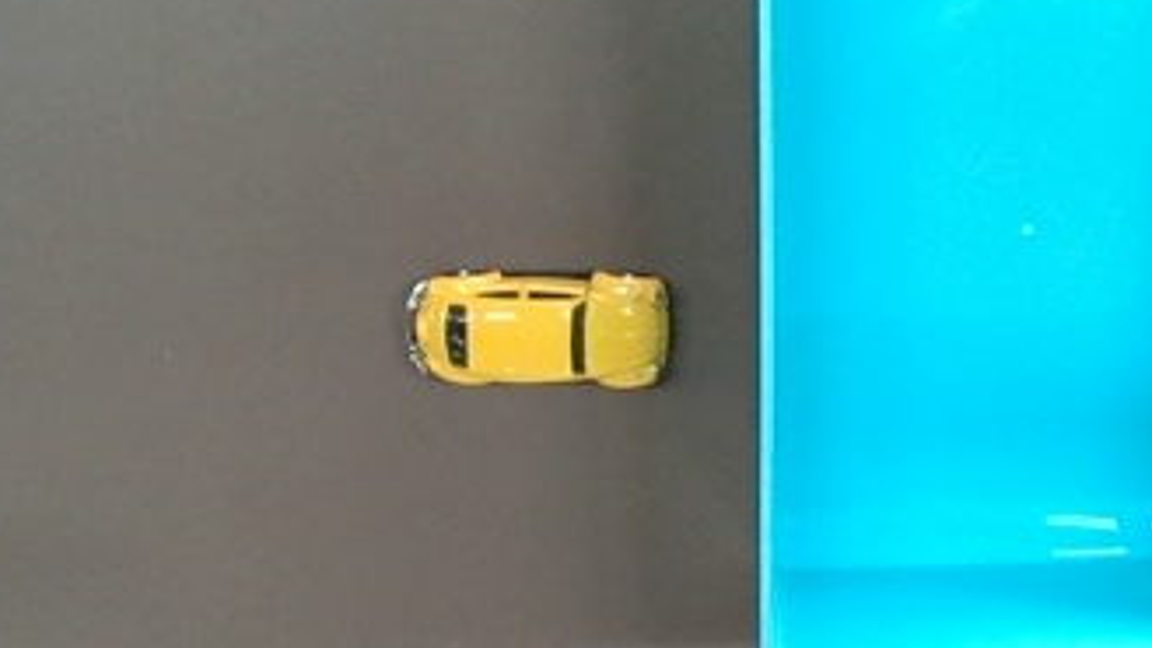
<question>If the yellow beetle car stays put, which way does the turquoise bin at (x=1111, y=47) go to reach it, right or left? Answer in JSON.</question>
<answer>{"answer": "left"}</answer>
<question>Picture-wise, does getting the turquoise bin at (x=1111, y=47) to the yellow beetle car require moving it down or up? Answer in JSON.</question>
<answer>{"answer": "down"}</answer>
<question>Is the yellow beetle car narrow enough for the jaws at an opening of 3 cm? Answer in JSON.</question>
<answer>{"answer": false}</answer>
